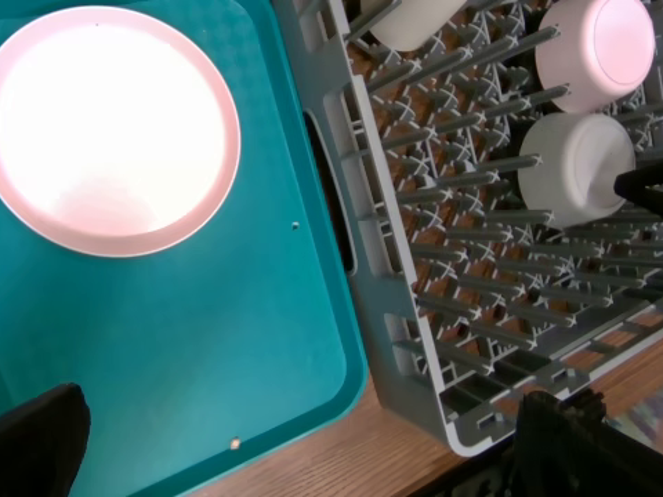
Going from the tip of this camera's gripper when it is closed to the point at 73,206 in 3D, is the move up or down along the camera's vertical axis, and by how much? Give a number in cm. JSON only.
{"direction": "up", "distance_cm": 6.6}

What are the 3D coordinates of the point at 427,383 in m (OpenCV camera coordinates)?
(0.079, 0.113, 0.380)

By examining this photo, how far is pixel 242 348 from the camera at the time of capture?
1.303 ft

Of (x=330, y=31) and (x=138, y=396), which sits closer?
(x=330, y=31)

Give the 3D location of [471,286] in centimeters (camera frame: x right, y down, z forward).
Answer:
(14.1, 3.8, 46.2)

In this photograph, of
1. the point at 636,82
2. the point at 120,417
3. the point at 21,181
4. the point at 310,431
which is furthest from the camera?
the point at 636,82

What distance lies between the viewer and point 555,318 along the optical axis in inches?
19.72

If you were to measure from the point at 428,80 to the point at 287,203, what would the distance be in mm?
186

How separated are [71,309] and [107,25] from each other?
8.61 inches

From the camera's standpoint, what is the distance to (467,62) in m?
0.44

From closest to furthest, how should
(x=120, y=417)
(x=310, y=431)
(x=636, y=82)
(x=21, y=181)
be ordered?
(x=21, y=181)
(x=120, y=417)
(x=310, y=431)
(x=636, y=82)

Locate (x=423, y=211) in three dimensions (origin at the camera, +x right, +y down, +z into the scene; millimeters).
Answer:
(88, -35, 441)

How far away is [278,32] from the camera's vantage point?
1.244ft

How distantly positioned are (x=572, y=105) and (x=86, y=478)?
562 millimetres

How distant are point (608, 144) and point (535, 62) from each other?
110 mm

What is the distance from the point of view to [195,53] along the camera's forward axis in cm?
34.7

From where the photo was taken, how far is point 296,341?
41.9 cm

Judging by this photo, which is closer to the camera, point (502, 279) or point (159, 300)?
point (159, 300)

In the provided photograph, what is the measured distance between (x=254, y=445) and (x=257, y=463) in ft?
0.08

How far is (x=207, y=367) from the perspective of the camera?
1.262 feet

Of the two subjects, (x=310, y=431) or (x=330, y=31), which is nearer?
(x=330, y=31)

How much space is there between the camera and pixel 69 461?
0.09m

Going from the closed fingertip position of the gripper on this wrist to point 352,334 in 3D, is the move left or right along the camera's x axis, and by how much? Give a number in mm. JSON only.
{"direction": "right", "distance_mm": 27}

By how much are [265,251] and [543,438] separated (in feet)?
1.08

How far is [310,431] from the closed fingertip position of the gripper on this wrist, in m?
0.35

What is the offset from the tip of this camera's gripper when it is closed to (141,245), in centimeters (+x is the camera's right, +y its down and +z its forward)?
(-14.2, -3.7, 24.8)

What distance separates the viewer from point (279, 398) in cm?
41.5
